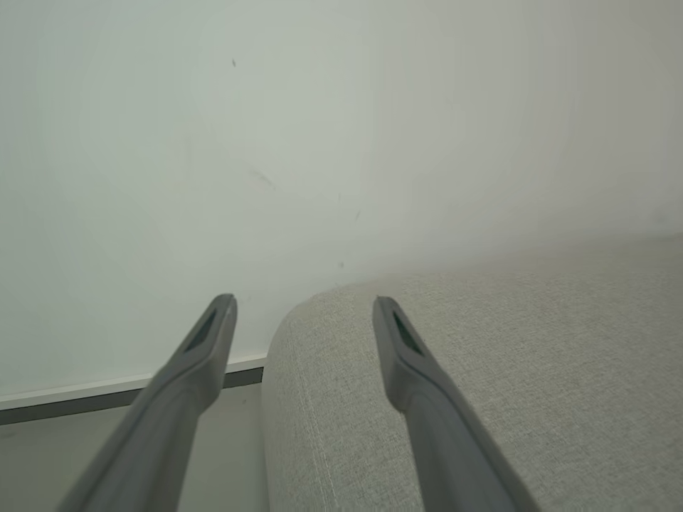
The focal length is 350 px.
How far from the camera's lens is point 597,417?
21.3 centimetres

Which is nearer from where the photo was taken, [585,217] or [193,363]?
[193,363]

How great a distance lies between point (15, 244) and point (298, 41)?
1.727 feet

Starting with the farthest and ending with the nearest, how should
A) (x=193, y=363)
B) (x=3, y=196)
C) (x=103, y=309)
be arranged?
(x=103, y=309) > (x=3, y=196) > (x=193, y=363)

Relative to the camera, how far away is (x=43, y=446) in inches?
21.42

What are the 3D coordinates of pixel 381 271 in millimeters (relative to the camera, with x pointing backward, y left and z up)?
(-688, -75, -31)

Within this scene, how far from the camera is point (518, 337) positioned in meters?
0.29

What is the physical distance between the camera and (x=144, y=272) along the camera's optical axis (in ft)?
1.83

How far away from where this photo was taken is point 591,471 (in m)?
0.18

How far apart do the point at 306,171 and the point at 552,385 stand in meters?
0.45

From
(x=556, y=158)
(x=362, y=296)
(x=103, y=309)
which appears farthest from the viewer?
(x=556, y=158)

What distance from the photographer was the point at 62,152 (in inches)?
18.20

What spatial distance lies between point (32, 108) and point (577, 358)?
26.53 inches

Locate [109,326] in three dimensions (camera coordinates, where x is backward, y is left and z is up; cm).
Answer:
(-57.6, 41.9, -12.5)

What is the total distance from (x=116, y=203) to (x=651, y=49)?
0.95m

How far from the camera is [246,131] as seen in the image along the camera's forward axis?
1.720ft

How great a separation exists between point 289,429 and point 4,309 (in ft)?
1.91

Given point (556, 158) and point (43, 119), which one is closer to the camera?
point (43, 119)

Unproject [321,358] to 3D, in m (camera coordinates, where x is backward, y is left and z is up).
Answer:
(-0.302, 0.019, -0.092)

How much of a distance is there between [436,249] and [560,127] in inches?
11.93

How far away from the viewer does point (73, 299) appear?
1.769 feet

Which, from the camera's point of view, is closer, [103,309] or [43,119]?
[43,119]

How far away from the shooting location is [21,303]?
51.6cm
